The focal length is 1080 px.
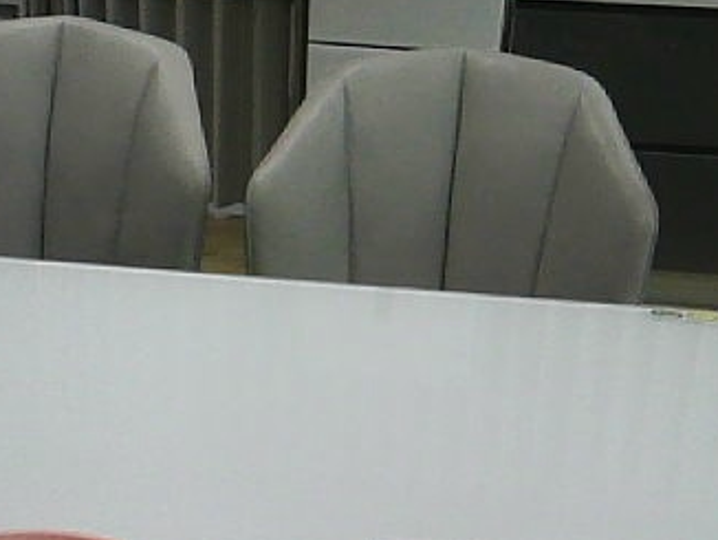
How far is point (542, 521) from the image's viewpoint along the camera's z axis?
556mm

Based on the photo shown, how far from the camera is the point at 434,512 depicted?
22.01 inches

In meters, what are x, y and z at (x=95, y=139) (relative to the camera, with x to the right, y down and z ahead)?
(-0.341, -0.168, 1.407)

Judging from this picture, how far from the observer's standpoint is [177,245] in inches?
51.87

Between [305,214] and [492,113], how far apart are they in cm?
26.6

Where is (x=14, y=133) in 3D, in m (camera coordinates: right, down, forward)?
(-0.453, -0.179, 1.425)

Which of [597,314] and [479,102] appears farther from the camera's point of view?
[479,102]

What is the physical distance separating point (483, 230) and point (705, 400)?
0.64 m

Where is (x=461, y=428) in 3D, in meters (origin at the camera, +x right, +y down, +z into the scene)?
(0.063, 0.097, 0.661)

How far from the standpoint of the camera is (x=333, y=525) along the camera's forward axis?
538 millimetres

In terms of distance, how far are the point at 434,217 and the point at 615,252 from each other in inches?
9.31

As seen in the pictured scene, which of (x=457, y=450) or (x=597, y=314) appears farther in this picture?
(x=597, y=314)

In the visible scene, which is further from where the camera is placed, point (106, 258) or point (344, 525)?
point (106, 258)

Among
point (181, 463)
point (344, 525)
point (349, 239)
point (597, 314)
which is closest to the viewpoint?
point (344, 525)

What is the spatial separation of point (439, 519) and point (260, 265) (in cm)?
75.8

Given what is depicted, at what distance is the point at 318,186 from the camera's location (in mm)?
1310

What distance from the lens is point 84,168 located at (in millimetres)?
1414

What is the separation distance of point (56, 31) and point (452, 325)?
33.30 inches

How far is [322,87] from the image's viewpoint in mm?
1360

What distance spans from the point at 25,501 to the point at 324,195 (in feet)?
2.67

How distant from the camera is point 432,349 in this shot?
788 mm

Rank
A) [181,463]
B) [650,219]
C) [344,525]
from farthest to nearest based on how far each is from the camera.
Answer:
[650,219] > [181,463] > [344,525]

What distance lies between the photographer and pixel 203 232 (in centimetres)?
132.1
